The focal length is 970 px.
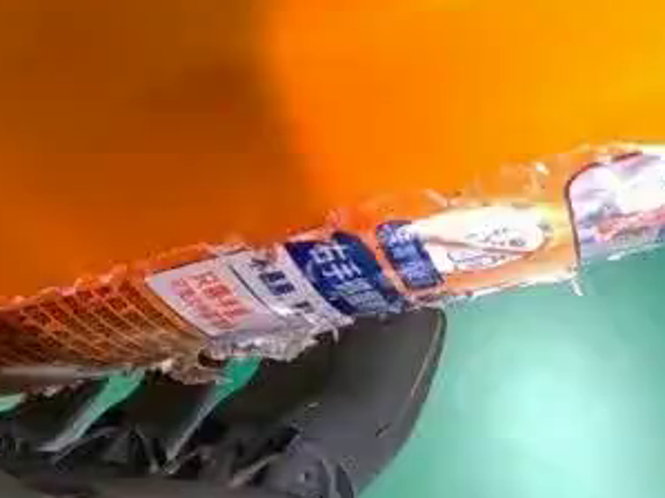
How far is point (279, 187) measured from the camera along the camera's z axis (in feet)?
0.343

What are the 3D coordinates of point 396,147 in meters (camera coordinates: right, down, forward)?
(0.006, -0.011, 0.102)

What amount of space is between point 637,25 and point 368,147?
2.8cm

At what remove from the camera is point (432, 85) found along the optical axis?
0.320ft

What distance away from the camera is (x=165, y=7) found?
9.9 centimetres

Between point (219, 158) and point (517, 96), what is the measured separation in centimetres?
3.1

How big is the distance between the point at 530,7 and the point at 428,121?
0.015 m

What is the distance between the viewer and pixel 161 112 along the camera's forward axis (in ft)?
0.332

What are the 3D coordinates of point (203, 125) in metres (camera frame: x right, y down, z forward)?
(-0.014, -0.013, 0.101)

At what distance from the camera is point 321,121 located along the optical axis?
10.0 centimetres

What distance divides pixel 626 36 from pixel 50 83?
5.9 cm

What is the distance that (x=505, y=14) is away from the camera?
0.093 meters

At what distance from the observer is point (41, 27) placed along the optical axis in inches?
4.02

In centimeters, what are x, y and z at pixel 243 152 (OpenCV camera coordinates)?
(-1.0, -1.0, 10.2)

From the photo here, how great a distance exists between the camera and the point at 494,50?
0.095 meters

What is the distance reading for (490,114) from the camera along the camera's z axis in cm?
9.9
